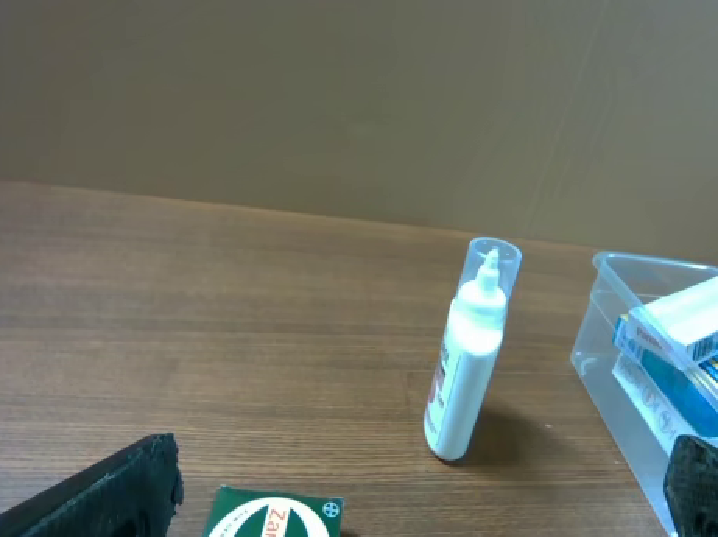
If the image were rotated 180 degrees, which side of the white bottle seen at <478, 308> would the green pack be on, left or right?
right
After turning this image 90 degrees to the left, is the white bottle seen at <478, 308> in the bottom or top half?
top
